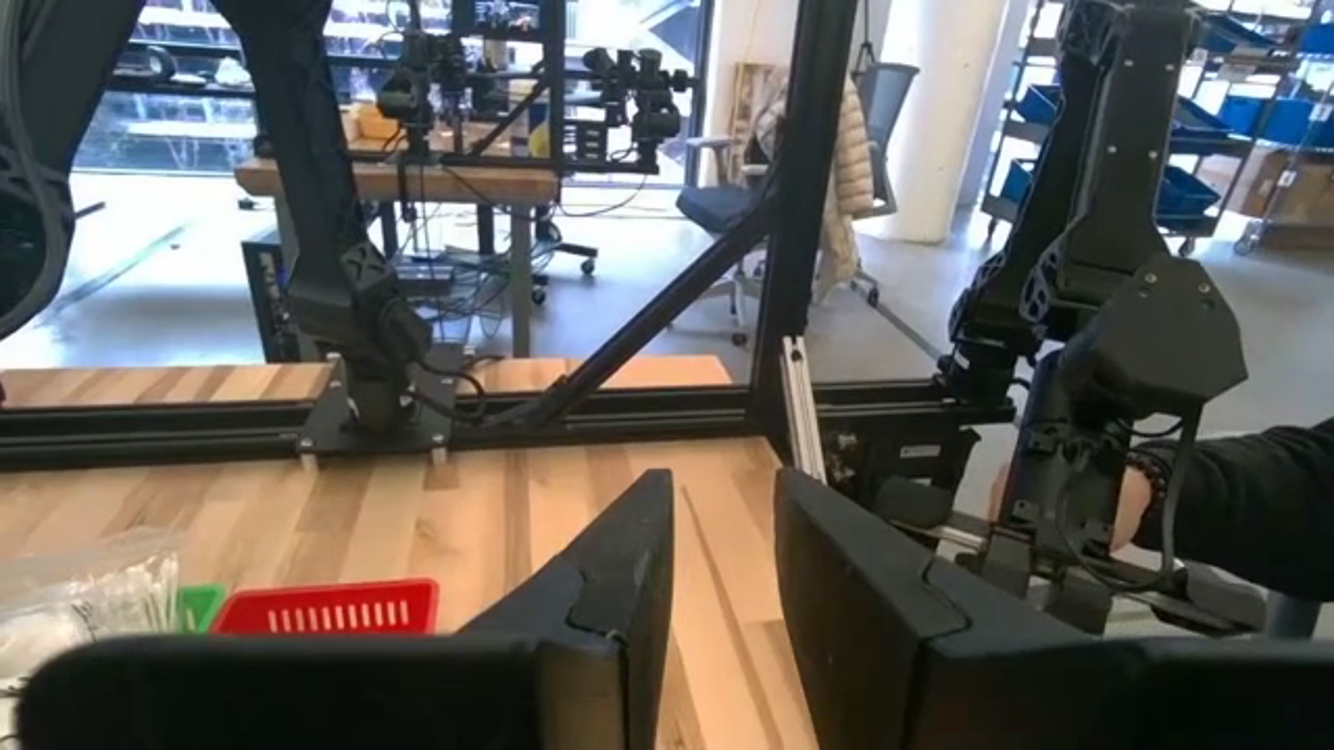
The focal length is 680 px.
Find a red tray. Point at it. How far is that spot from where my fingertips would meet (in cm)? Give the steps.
Where the fingertips would meet: pixel (734, 499), depth ≈ 11.0 cm
Red tray: pixel (382, 607), depth ≈ 38.7 cm
Ahead = object depth − fingertip depth = 38.7 − 11.0 = 27.7 cm
Right of the fingertips ≈ -17.7 cm
Down from the fingertips ≈ 11.1 cm
Distance = √(ahead² + right² + down²) = √(27.7² + (-17.7)² + 11.1²) = 34.7 cm
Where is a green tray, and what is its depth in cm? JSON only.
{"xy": [201, 601], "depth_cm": 36.8}
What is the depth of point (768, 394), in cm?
64.7
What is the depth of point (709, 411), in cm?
67.5
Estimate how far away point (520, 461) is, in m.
0.60
